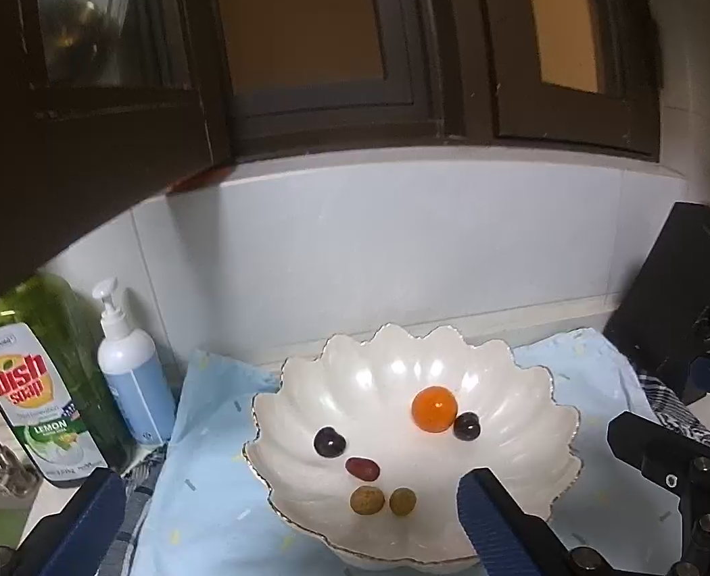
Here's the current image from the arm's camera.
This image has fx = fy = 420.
From where this photo was taken, how far away is the point at [3, 242] in cm? A rough figure will do. Format: JSON
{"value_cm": 11}
In this image, is the point at [462, 547] over 50 cm away from the camera? Format: JSON
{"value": false}
The point at [556, 466] is it farther from camera than the point at [35, 132]? Format: JSON
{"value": true}
Can you tell how far the point at [430, 411] is from the camera in cm? A rough figure will do. Format: JSON
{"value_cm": 38}
